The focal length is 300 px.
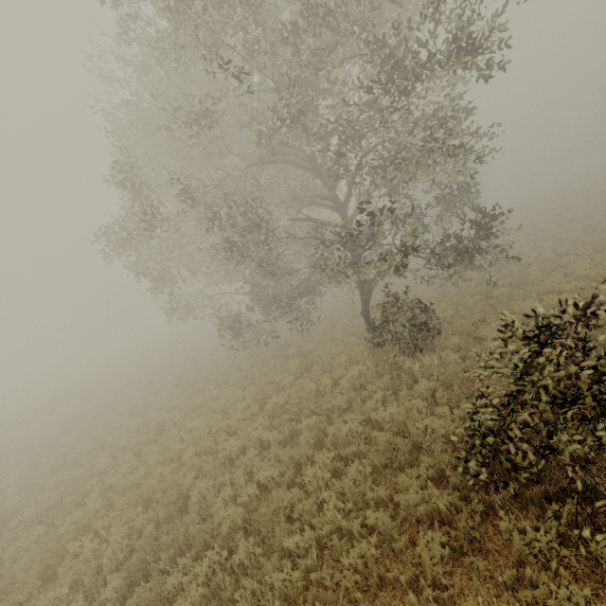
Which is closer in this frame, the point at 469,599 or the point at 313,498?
the point at 469,599

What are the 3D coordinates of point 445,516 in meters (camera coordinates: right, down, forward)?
(2.43, 3.64, 5.16)

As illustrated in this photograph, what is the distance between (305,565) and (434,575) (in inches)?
83.0

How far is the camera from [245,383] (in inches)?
531

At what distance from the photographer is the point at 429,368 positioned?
9.36 meters

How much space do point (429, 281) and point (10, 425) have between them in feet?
105

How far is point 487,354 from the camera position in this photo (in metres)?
5.49

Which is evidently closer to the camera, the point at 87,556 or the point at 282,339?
the point at 87,556

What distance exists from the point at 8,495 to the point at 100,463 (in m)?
4.06

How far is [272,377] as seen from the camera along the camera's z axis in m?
13.2

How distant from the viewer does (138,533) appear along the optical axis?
7.38 m

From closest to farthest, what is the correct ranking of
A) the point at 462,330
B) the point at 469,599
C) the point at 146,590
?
1. the point at 469,599
2. the point at 146,590
3. the point at 462,330

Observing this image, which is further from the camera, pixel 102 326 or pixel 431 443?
pixel 102 326

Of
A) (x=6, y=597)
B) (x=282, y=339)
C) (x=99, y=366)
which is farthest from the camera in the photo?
(x=99, y=366)

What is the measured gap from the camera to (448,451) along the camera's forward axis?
19.2 ft

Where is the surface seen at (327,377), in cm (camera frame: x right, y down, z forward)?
(85, 261, 1064)

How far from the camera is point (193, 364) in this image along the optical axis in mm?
21250

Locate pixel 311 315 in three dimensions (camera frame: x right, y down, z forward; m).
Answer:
(0.67, 0.95, 22.55)

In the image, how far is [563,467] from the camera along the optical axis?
199 inches

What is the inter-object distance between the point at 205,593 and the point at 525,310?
38.5ft

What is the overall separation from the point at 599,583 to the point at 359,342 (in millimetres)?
9734

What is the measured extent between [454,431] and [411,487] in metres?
1.76
